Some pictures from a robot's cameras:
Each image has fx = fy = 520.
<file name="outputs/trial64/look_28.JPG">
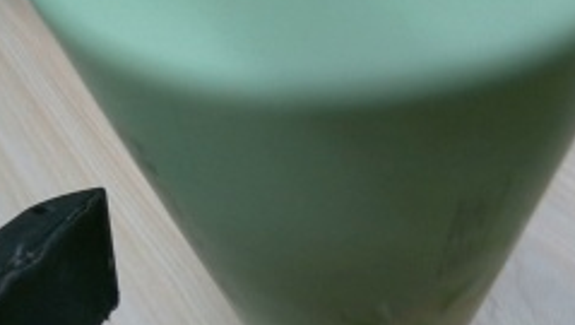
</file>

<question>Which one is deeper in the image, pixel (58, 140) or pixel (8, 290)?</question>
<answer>Pixel (58, 140)</answer>
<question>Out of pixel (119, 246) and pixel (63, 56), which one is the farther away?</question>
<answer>Pixel (63, 56)</answer>
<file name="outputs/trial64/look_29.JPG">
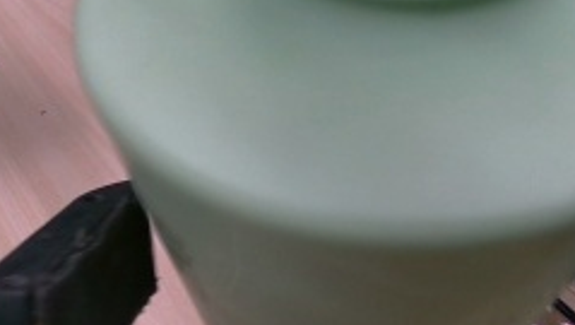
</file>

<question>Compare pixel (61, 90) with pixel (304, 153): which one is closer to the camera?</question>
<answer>Pixel (304, 153)</answer>
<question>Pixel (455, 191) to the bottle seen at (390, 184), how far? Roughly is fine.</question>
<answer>6 millimeters</answer>
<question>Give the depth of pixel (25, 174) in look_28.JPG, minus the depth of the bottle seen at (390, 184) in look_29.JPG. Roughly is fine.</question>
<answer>228 millimeters</answer>
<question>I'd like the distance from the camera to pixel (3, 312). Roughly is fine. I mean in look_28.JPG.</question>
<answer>64 millimeters</answer>
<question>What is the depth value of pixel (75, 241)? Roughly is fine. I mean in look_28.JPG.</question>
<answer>79 millimeters</answer>
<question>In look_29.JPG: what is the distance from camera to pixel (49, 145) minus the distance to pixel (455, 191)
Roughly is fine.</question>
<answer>250 millimeters</answer>
